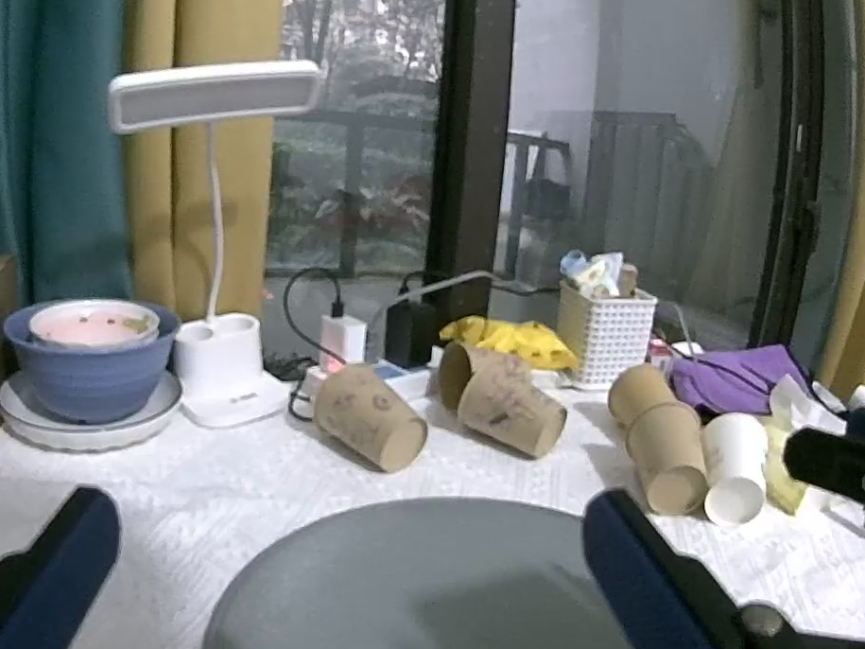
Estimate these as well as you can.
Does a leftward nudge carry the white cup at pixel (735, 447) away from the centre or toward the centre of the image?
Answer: toward the centre
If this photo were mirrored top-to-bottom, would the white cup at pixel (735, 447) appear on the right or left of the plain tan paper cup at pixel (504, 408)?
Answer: right
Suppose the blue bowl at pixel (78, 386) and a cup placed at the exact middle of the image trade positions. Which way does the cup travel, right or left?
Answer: left
